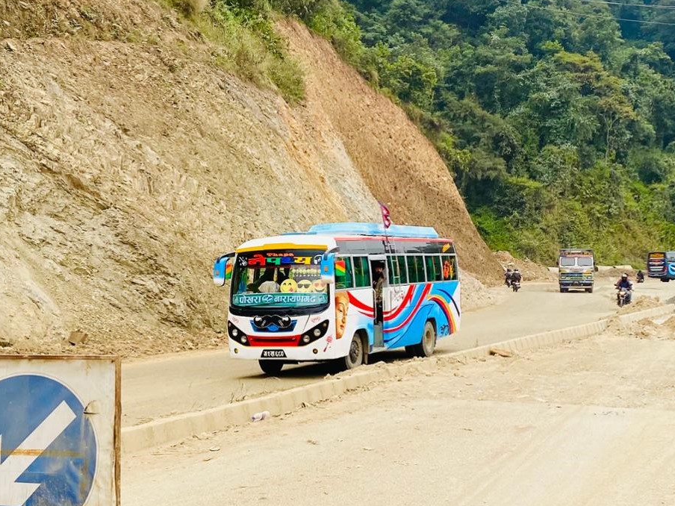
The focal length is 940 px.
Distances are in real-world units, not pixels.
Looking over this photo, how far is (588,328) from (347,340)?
9990 mm

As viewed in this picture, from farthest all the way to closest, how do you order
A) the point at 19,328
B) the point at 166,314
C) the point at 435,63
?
the point at 435,63 → the point at 166,314 → the point at 19,328

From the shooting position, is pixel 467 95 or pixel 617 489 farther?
pixel 467 95

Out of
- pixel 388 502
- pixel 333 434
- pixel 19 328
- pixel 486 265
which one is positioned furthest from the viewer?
pixel 486 265

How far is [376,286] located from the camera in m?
19.2

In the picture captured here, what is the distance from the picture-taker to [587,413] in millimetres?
12219

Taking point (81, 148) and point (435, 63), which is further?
point (435, 63)

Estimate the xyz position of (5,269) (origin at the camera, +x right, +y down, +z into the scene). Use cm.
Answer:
(-694, 34, 2011)

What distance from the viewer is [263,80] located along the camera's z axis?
35.6 m

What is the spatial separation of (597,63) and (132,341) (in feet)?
196

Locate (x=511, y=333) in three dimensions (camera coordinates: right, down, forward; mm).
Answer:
(4852, 2258, 26052)

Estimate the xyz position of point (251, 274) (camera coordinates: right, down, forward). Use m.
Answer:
(-1.63, 0.40, 17.97)

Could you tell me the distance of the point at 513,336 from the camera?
25.1 m

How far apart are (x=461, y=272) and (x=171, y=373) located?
102ft

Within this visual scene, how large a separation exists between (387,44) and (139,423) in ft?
191

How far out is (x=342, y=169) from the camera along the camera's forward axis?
1589 inches

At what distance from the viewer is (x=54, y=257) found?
72.0 ft

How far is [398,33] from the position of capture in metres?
69.5

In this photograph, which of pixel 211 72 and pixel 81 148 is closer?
pixel 81 148

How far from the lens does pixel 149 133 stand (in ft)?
88.5

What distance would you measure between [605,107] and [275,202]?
161 feet

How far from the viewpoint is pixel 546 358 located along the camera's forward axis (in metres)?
18.9

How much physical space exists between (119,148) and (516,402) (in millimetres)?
15617
